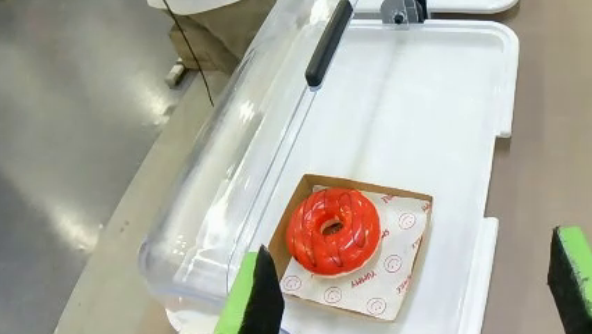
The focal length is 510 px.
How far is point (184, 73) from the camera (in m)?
2.192
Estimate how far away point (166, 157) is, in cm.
189.1
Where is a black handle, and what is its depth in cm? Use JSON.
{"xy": [331, 38], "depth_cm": 40.2}
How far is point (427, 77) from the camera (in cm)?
62.0
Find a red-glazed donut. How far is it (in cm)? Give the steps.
Location: (334, 233)
Opposite edges: (286, 231), (380, 231)
Size in pixels = 380 - 286 = 94 px
Physical size ≈ 9.0 cm
Distance = focal length · physical size / size in pixels = 510 · 9.0 / 94 = 48.8 cm
